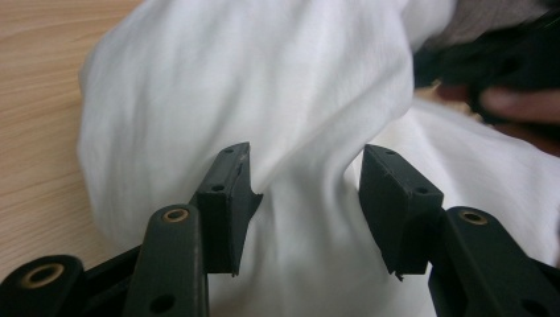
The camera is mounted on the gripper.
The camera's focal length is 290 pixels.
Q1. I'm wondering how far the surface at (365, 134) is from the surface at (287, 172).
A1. 1.5 in or so.

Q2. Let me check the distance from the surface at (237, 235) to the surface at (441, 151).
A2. The distance is about 4.6 in.

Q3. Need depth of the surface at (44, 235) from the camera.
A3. Estimated at 5.7 in.

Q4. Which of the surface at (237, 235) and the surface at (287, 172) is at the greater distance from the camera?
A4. Probably the surface at (287, 172).

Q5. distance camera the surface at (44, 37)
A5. I'd say 8.7 in.

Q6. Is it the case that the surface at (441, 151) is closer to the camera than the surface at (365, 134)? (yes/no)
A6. no

